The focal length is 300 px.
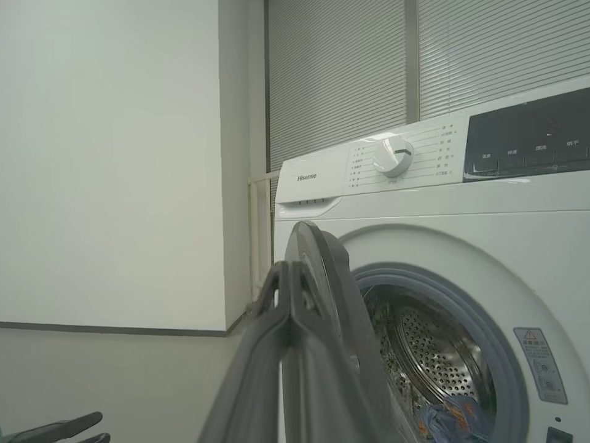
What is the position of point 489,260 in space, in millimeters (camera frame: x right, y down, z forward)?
(228, 46, 361)

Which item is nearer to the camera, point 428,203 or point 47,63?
point 428,203

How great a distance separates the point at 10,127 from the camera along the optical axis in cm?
168.9

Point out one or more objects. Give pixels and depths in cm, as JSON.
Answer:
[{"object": "machine", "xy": [502, 203], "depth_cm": 34.6}]

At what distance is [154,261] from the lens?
5.321 ft

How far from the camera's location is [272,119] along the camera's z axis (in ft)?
7.661

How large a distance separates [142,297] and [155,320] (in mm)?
148

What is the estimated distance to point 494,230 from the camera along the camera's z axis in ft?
1.147

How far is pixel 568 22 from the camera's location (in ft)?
3.697

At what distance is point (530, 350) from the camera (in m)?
0.333

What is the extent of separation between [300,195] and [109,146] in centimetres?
159.5

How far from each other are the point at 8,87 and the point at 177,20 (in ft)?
3.534

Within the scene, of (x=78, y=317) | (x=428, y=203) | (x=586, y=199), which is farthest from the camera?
(x=78, y=317)

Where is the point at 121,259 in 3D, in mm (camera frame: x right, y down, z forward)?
(-977, 214, 1629)

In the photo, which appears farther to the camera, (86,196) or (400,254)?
(86,196)

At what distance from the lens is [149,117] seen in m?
1.771

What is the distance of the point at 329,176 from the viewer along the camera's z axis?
57.9 cm

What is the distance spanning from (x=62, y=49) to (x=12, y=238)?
1.139 meters
